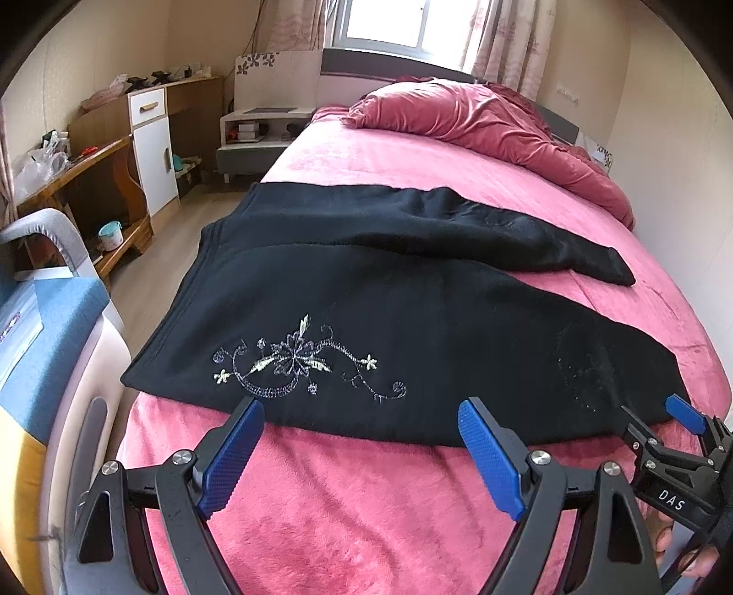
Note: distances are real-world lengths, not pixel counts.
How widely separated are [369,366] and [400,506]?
112mm

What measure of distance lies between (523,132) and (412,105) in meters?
0.513

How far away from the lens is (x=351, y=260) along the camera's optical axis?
289 millimetres

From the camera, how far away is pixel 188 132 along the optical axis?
1.317 m

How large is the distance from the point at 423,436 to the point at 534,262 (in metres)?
0.306

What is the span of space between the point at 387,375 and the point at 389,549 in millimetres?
134

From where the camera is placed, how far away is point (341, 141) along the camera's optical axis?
0.704m

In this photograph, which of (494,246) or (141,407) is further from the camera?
(494,246)

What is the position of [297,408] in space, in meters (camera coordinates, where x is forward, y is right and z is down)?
(0.194, -0.046, 0.065)

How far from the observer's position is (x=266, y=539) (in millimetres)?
134

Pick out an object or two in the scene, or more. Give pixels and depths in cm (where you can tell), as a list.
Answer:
- pale flower embroidery (293,359): 21.9 cm
- crumpled red duvet (486,124): 85.4 cm
- pink bed (348,513): 15.6 cm
- blue cushion (51,321)

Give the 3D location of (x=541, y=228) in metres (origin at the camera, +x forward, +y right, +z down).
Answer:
(0.402, 0.319, -0.161)

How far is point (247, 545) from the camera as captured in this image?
12.8 cm

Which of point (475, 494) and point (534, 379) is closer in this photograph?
point (475, 494)

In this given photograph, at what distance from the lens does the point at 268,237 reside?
0.998 ft

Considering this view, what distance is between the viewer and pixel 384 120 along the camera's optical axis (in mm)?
853

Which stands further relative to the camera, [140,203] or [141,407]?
[140,203]

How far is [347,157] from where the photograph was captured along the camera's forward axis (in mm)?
584
